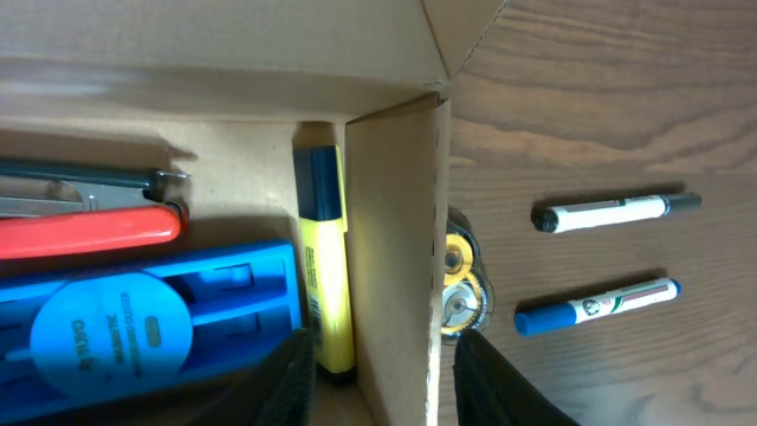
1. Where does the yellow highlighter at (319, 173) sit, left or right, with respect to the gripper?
The yellow highlighter? left.
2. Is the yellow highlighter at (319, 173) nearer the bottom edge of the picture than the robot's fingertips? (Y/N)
N.
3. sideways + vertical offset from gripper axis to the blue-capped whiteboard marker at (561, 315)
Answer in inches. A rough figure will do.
Move 5 inches to the right and 4 inches down.
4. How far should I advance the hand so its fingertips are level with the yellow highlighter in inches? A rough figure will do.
Approx. 4 inches.
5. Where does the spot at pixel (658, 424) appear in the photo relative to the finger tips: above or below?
The spot at pixel (658, 424) appears below the finger tips in the photo.
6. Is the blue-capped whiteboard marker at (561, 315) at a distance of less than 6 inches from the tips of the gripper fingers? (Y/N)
N.
